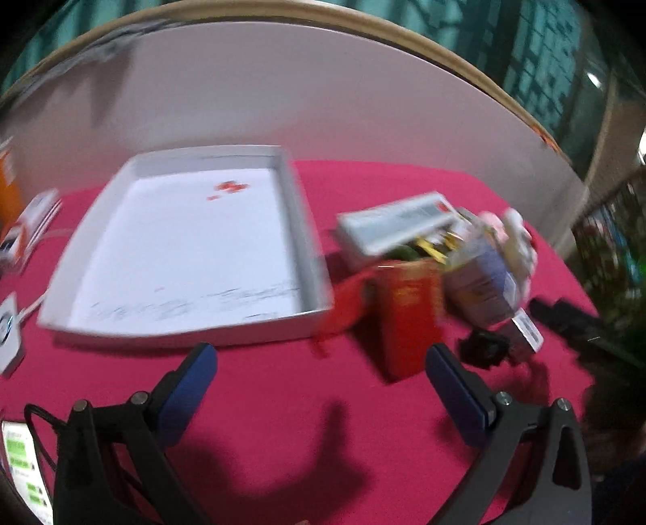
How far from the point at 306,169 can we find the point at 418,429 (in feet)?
1.306

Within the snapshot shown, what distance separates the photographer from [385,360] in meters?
0.187

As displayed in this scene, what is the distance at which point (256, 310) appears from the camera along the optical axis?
19.8 cm

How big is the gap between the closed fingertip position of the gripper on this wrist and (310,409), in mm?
64

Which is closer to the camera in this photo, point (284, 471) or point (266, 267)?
point (284, 471)

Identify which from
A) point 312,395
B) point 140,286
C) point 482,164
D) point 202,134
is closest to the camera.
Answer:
point 312,395

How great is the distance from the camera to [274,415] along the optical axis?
0.146 metres

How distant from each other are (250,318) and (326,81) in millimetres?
389

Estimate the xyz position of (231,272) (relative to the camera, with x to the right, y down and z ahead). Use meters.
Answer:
(-0.082, 0.001, 0.219)

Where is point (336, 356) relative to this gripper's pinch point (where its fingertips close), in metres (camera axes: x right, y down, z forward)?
(0.012, 0.030, 0.054)

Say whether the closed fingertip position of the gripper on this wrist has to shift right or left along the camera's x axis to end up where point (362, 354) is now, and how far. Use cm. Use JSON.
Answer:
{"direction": "right", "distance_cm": 3.3}

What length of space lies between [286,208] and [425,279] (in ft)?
0.621

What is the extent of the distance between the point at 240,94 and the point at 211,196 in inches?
7.19

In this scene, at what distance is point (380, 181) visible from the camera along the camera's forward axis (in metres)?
0.409

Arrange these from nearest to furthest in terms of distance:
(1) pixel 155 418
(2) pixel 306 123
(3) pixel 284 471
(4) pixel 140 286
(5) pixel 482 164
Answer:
(1) pixel 155 418 → (3) pixel 284 471 → (4) pixel 140 286 → (2) pixel 306 123 → (5) pixel 482 164

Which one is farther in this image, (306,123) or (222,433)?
(306,123)

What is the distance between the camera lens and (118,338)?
0.451 feet

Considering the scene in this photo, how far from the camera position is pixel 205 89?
276 millimetres

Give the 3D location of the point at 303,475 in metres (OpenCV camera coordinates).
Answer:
(-0.011, 0.129, 0.119)

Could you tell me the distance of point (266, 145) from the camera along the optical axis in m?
0.386

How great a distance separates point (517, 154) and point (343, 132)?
67.6cm

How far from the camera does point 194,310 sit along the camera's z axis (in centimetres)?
18.6

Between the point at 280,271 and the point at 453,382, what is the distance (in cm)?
18.0

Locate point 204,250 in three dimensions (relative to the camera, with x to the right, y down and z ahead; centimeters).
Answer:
(-11.7, -2.2, 23.1)

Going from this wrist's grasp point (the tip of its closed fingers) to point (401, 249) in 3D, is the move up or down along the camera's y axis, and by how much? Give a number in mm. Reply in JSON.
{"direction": "up", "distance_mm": 55}

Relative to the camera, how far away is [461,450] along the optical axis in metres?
0.134

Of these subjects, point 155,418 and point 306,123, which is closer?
point 155,418
